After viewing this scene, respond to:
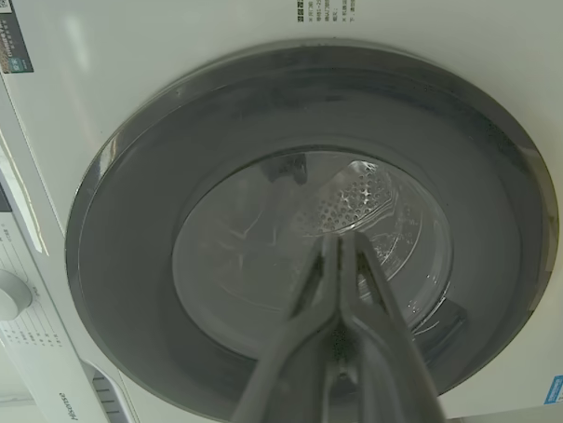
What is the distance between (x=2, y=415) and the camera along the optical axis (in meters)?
1.50

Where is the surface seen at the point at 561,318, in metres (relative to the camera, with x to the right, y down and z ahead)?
(0.335, 0.130, 0.515)

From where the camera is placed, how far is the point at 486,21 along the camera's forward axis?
13.35 inches

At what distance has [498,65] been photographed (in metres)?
0.36

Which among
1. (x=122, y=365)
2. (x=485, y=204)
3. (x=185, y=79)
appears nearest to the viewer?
(x=185, y=79)

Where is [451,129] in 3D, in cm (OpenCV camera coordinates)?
(13.6, -6.6, 35.0)

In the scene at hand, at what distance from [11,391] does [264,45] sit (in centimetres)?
153.9

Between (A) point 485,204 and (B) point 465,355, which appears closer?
(A) point 485,204

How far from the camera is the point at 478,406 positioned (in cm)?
60.3

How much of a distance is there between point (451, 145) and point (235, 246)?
0.789ft

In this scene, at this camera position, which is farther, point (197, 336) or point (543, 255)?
point (197, 336)

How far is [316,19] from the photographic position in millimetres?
342

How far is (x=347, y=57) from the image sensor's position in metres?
0.32

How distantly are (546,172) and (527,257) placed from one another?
0.322 feet

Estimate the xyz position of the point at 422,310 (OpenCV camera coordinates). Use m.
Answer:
(0.160, 0.113, 0.509)

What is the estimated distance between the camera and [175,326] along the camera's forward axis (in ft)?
1.63

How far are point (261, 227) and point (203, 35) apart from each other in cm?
20.0

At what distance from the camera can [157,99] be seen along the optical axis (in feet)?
1.13

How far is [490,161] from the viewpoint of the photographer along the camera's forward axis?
36.6 cm

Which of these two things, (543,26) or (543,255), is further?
(543,255)

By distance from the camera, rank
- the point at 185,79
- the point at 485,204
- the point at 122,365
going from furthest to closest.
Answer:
the point at 122,365 > the point at 485,204 > the point at 185,79

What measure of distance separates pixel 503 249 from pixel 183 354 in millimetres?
348

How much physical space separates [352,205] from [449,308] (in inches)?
6.24
